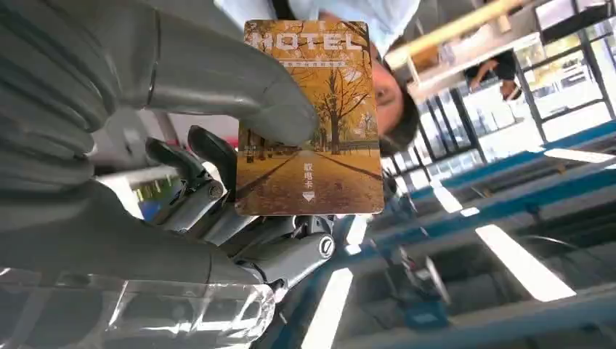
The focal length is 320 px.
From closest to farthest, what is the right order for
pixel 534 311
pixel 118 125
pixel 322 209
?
pixel 322 209 → pixel 118 125 → pixel 534 311

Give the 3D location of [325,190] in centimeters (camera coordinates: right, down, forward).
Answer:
(0.6, 0.5, 11.8)

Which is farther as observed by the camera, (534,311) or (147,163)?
(534,311)

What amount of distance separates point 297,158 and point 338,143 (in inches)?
0.67

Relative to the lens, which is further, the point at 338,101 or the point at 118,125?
the point at 118,125

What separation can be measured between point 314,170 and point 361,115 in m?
0.029

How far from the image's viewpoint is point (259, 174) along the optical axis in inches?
4.65

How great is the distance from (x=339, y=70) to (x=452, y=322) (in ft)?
7.257

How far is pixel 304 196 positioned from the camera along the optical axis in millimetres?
117

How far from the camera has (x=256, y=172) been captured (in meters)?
0.118

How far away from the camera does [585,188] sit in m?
2.926

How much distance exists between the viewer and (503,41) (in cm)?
258.9

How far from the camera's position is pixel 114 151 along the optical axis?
1.196m

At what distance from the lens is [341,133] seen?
12.2cm

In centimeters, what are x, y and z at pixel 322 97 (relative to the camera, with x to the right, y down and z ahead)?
(0.5, -3.2, 12.4)

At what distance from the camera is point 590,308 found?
5.593ft

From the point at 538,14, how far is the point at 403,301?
2447 millimetres

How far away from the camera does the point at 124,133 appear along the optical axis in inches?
49.39

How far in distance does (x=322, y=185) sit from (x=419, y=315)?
2.022 metres

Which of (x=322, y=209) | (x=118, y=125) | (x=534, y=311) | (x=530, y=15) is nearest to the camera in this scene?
(x=322, y=209)

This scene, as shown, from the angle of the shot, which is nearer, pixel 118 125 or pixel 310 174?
pixel 310 174

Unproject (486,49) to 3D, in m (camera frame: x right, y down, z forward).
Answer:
(1.500, -1.074, 2.626)

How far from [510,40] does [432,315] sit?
2284 millimetres
